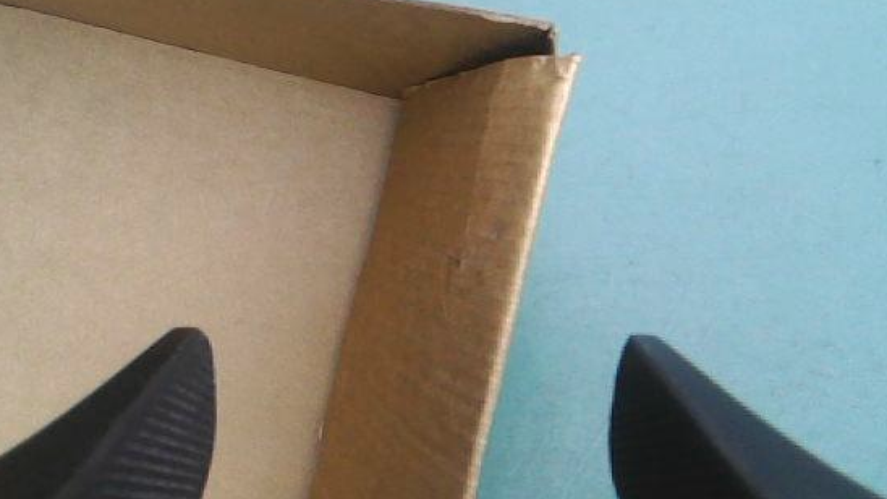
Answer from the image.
1. How far forward until the jaws are level with the box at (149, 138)? Roughly is fine.
16 cm from the fingertips.
2. How far laterally do the gripper fingers have to travel to be aligned with the box? Roughly is fine.
9 cm to the left, roughly.
